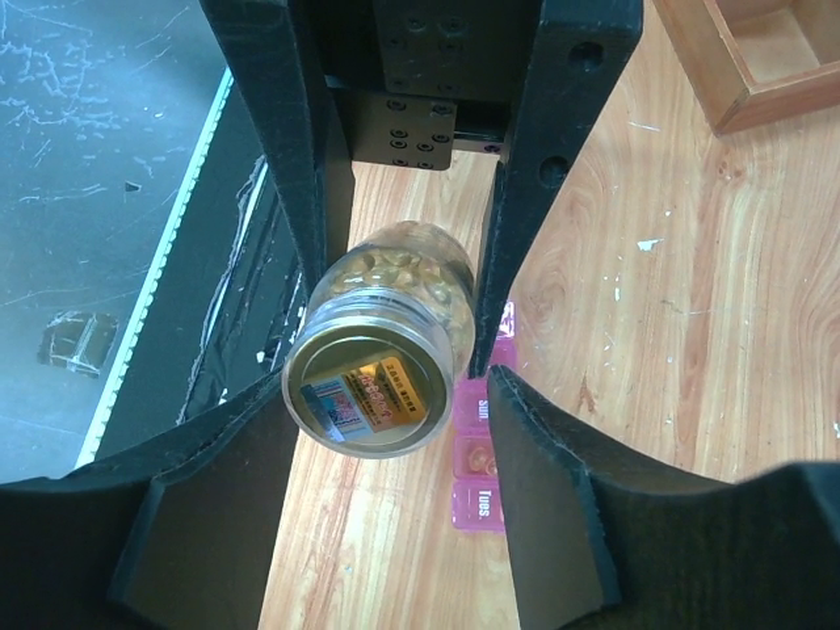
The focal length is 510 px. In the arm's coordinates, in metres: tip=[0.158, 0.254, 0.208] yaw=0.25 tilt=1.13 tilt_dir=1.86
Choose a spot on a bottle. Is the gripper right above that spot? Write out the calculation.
Bottle: at (381, 353)
Going straight down, the gripper lands at: (394, 378)
Offset right in the image ≈ 0.002 m
Offset up in the image ≈ 0.000 m
Image right, in the arm's axes = (cos(yaw), sin(yaw)) = (cos(0.25), sin(0.25)) = (0.969, 0.247)
Image up, in the arm's axes = (-sin(yaw), cos(yaw)) = (-0.247, 0.969)
Move = offset right × image right + offset up × image up = 0.002 × (0.969, 0.247) + 0.000 × (-0.247, 0.969) = (0.002, 0.000) m
Goal = tip + move = (0.158, 0.254) + (0.002, 0.000) = (0.160, 0.254) m
Distance to move = √(0.002² + 0.000²) = 0.002 m
Lined up (within 0.02 m)? 0.002 < 0.02, so yes
